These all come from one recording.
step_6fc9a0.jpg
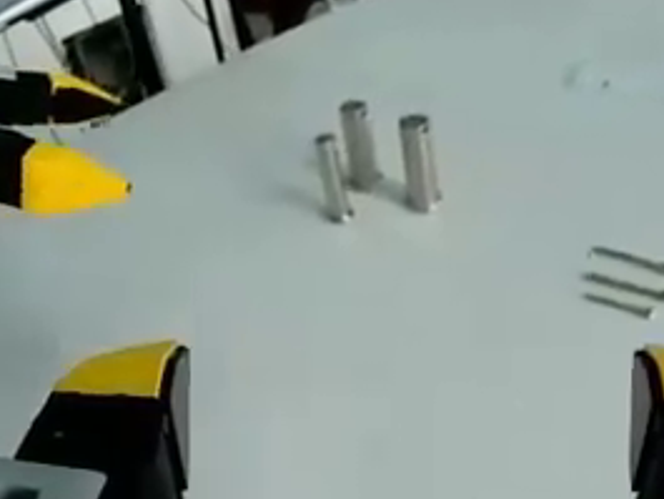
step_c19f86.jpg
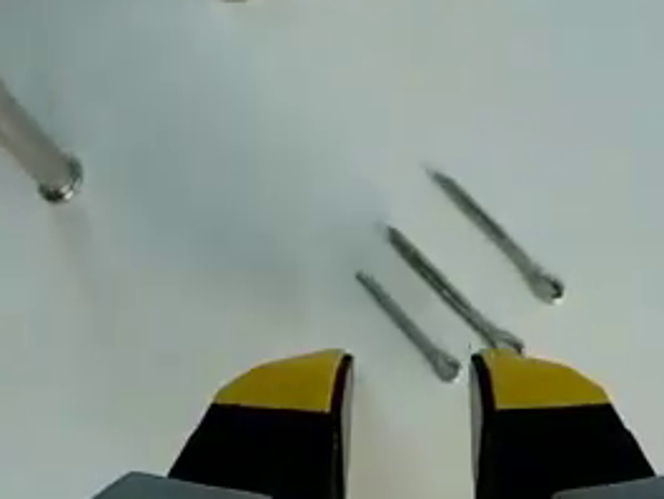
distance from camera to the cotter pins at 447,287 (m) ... 0.149
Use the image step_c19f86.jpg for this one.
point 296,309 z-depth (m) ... 0.153
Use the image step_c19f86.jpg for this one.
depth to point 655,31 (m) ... 0.177
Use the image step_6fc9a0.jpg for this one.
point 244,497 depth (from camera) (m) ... 0.222
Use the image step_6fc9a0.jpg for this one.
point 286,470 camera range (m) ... 0.231
